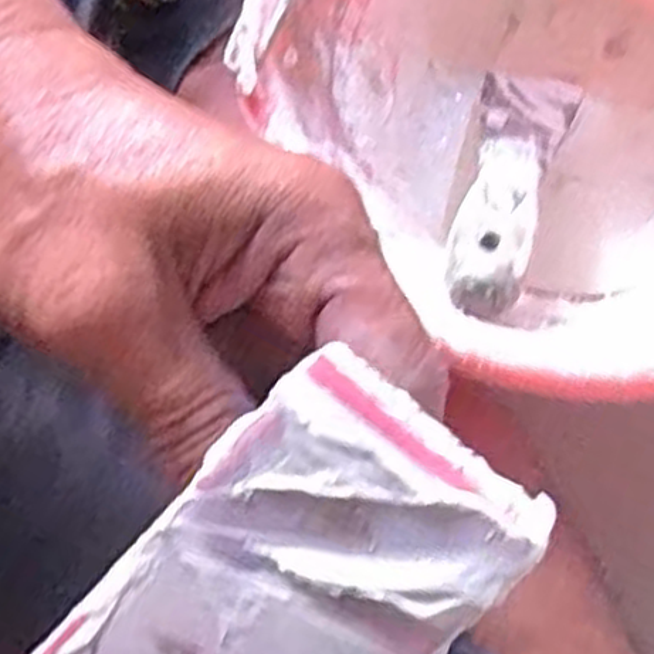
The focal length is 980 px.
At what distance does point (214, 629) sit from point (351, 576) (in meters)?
0.03

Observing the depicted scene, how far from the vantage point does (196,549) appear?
20.8 cm

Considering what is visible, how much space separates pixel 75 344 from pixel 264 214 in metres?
0.05

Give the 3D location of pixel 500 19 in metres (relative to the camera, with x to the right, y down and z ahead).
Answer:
(0.085, -0.151, 0.463)

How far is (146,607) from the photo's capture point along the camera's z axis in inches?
8.51

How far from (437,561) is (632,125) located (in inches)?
13.11

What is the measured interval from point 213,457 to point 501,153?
23.2cm

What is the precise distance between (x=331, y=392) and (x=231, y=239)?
4.8 centimetres

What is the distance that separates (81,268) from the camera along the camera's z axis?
21.6 cm

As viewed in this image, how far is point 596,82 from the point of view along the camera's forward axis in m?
0.47

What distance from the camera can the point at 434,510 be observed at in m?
0.19

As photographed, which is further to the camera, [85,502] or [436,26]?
[436,26]

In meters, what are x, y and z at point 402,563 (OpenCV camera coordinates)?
(0.015, 0.045, 0.196)

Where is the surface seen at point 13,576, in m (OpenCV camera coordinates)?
(-0.105, 0.083, 0.370)

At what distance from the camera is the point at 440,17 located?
0.45m

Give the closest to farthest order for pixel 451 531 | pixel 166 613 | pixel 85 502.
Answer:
pixel 451 531, pixel 166 613, pixel 85 502

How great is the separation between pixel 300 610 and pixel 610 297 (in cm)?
27.4

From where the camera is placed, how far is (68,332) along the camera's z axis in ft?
0.72

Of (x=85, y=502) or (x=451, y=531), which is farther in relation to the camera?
(x=85, y=502)

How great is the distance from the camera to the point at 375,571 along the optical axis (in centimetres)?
19.8

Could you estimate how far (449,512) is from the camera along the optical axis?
7.51 inches

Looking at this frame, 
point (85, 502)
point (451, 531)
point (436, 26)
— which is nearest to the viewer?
point (451, 531)

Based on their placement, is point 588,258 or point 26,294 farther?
point 588,258
